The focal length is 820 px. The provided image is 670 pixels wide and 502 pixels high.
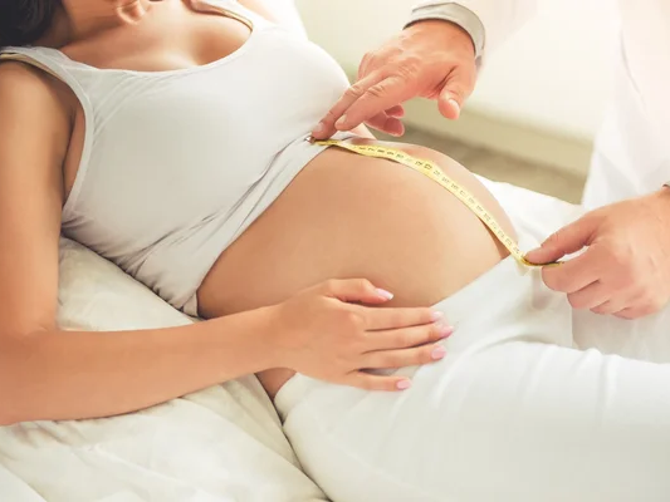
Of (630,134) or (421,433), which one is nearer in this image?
(421,433)

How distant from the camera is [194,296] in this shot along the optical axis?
118 cm

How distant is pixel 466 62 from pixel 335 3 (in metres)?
1.26

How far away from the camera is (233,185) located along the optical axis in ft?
3.84

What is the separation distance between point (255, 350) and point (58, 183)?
1.22 ft

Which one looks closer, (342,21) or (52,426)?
(52,426)

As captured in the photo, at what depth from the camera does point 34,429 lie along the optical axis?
3.31ft

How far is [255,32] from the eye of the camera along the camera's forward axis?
131cm

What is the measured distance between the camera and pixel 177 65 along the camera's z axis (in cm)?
123

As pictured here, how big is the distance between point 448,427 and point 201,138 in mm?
528

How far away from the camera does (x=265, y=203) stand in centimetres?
116

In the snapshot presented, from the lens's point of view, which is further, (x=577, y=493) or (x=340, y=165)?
(x=340, y=165)

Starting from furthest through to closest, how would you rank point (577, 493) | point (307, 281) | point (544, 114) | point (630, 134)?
point (544, 114) > point (630, 134) > point (307, 281) > point (577, 493)

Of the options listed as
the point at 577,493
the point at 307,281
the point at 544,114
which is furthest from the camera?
the point at 544,114

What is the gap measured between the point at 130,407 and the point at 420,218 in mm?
443

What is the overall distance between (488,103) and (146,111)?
1.37 meters

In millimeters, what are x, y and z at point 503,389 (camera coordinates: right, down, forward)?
(197, 162, 964)

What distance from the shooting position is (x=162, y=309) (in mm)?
1134

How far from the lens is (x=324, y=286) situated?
1012 millimetres

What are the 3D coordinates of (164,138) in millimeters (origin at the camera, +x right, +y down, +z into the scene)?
(-241, -159, 1157)

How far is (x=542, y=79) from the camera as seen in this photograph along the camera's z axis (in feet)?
7.20

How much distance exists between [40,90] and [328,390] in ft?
1.91

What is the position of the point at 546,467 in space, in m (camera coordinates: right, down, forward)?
(0.23, 0.24, 0.90)
